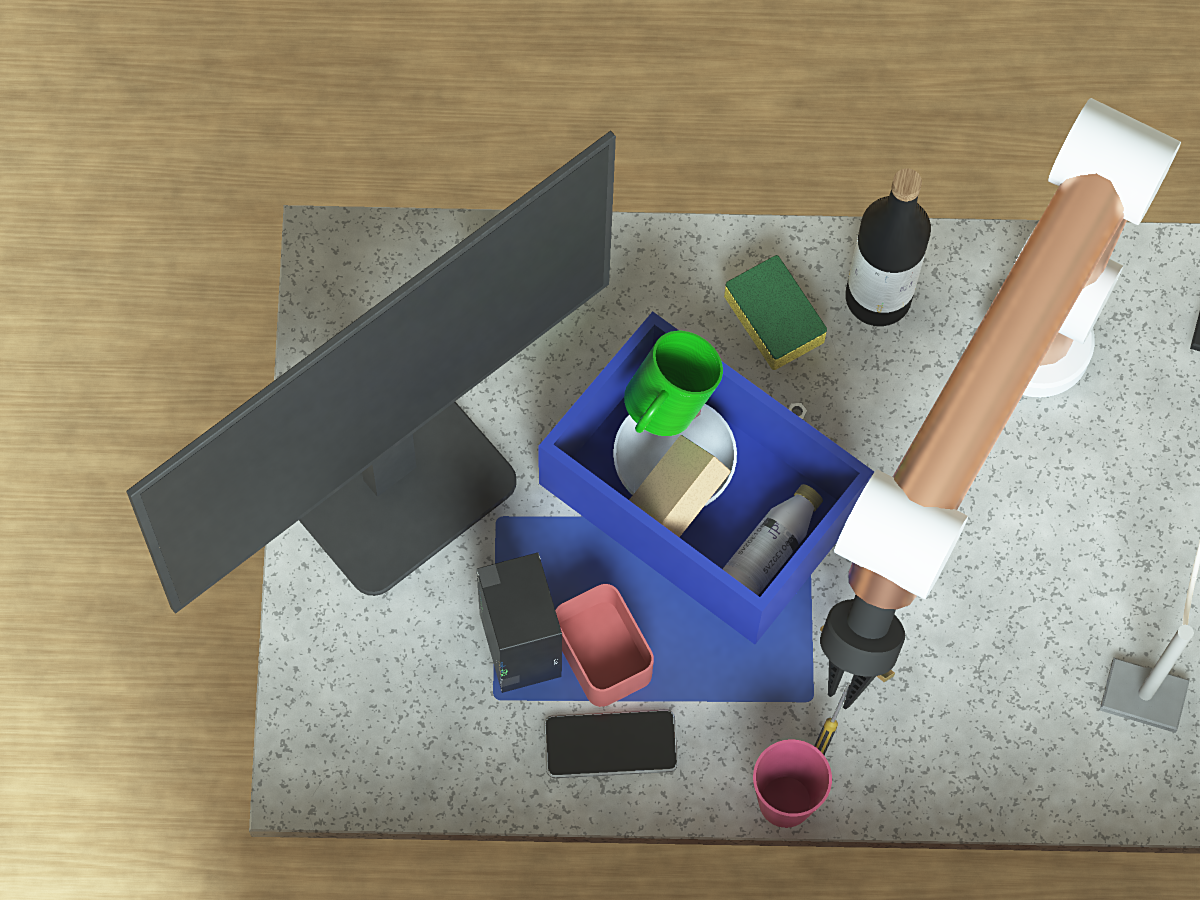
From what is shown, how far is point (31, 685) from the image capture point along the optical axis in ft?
13.15

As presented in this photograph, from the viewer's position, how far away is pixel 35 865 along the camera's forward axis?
3.92 m

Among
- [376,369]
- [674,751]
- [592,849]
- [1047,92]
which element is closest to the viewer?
[376,369]

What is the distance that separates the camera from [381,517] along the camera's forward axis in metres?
3.39

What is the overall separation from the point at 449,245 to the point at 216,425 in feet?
2.24

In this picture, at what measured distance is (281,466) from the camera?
308.5 centimetres

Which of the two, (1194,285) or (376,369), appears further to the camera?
(1194,285)

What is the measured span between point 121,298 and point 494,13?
0.67 m

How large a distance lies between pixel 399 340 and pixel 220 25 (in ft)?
4.72

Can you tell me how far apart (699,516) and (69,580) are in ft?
3.42

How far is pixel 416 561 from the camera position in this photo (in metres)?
3.38

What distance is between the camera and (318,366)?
2941mm

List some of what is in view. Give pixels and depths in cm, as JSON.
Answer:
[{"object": "box", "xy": [520, 622], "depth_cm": 319.5}, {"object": "monitor", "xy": [386, 407], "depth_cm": 316.3}]

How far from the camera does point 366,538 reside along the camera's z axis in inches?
133.27

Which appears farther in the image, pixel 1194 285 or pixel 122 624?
pixel 122 624

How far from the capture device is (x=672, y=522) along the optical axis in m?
3.30

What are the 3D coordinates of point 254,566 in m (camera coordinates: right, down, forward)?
(-0.455, 0.154, 4.069)

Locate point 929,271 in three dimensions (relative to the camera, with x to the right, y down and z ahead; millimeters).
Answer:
(375, -203, 3518)
